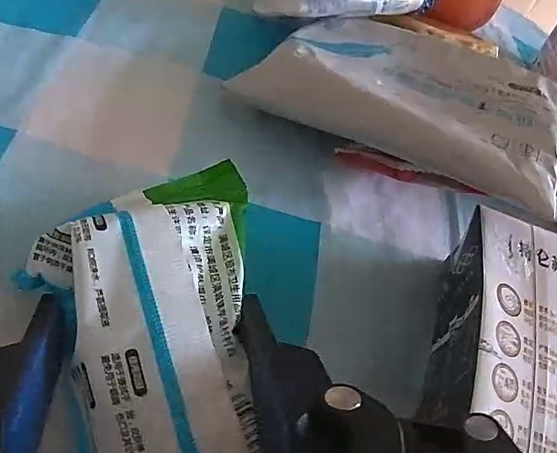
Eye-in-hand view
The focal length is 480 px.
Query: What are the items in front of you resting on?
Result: They are resting on a checked cloth in blue and white tones.
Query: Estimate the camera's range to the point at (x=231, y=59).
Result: about 19.8 centimetres
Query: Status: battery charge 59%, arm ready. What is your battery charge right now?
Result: My battery charge is 59%.
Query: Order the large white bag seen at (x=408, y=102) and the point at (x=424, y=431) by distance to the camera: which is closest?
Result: the point at (x=424, y=431)
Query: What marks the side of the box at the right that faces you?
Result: It has a column of round emblems and some dark printed characters.
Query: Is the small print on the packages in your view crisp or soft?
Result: The small print looks soft and somewhat blurry, so much of it is hard to read.
